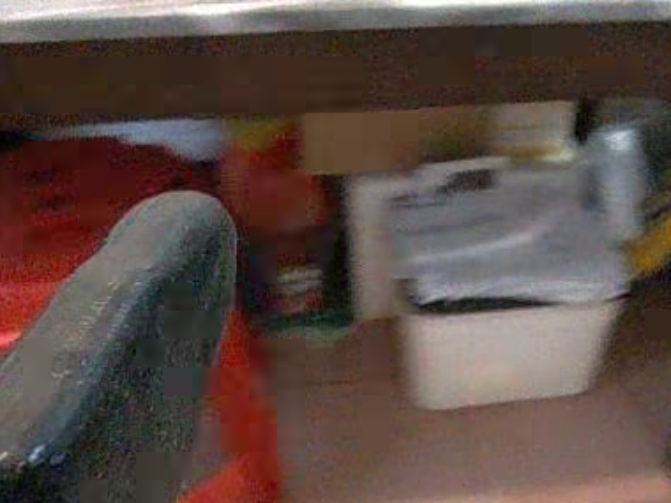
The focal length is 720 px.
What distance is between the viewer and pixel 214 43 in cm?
49.1

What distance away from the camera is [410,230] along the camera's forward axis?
1001mm

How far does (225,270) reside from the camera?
0.100m

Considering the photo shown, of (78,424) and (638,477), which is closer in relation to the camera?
(78,424)

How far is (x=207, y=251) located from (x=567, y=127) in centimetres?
109.4

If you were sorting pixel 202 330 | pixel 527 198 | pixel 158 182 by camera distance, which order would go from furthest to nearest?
pixel 527 198 > pixel 158 182 > pixel 202 330

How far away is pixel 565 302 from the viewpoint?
931 millimetres

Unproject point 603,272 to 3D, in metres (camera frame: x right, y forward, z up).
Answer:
(0.355, 0.923, -0.029)

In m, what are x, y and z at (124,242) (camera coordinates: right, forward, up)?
(-0.024, 0.085, 0.001)

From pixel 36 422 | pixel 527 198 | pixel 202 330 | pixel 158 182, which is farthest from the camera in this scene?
pixel 527 198

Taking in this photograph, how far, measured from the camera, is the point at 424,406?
3.539ft

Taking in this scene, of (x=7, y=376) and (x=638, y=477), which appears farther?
(x=638, y=477)

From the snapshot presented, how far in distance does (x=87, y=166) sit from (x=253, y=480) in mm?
420

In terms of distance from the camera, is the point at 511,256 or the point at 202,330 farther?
the point at 511,256

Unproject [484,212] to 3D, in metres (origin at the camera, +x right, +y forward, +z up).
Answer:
(0.216, 1.022, 0.056)

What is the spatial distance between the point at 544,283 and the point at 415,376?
0.788ft

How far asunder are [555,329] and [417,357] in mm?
194

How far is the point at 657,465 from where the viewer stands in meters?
0.967

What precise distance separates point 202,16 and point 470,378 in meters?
0.714

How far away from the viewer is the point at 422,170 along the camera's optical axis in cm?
103.9

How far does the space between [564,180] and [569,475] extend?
420 mm

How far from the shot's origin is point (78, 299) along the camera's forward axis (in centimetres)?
7.4

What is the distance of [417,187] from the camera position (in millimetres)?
1060
